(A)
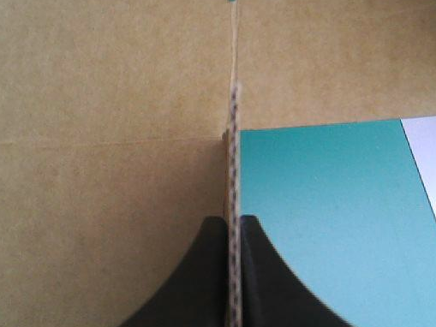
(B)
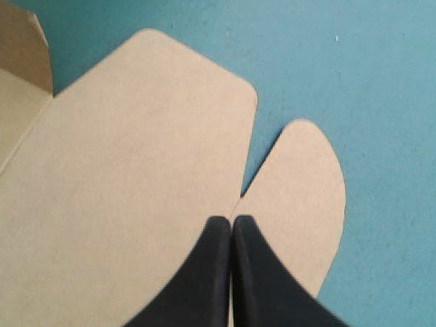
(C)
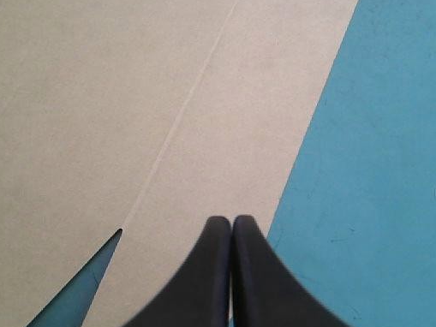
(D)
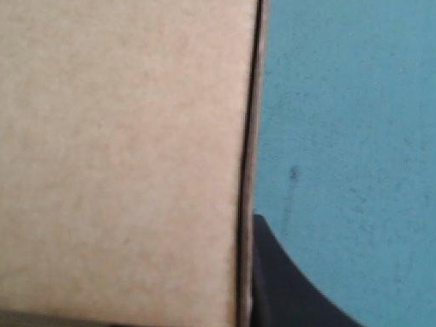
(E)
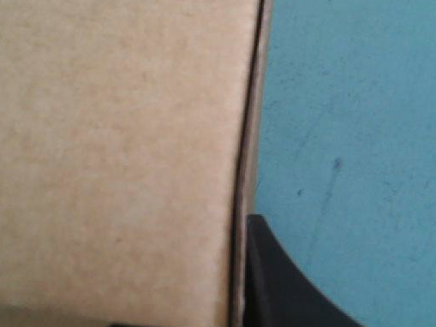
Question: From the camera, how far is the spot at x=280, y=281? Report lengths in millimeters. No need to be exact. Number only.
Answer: 86

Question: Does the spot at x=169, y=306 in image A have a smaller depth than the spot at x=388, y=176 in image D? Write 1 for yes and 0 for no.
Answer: 1

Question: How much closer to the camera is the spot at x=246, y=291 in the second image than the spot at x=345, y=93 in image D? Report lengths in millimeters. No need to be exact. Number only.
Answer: 215

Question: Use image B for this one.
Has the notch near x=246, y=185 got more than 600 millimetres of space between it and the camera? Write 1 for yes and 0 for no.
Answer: 0

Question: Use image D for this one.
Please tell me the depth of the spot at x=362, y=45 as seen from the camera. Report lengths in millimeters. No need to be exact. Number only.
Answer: 311

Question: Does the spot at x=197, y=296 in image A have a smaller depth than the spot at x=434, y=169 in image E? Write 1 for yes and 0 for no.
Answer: 1

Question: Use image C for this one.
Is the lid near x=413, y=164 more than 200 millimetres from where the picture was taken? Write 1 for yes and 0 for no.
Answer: 1

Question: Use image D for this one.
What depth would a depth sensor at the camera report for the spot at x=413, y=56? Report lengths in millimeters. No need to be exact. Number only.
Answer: 310

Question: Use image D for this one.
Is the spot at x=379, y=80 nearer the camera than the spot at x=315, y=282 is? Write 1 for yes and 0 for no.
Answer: 0

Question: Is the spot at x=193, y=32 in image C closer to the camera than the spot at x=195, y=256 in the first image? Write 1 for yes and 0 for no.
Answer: 0

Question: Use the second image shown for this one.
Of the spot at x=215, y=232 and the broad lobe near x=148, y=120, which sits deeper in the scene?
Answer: broad lobe near x=148, y=120

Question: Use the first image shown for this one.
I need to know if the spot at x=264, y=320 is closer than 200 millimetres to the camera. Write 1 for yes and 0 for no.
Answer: 1

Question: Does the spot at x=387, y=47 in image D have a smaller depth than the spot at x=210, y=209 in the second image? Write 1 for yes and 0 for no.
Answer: 1

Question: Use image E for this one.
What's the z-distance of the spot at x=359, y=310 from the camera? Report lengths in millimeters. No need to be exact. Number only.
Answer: 309

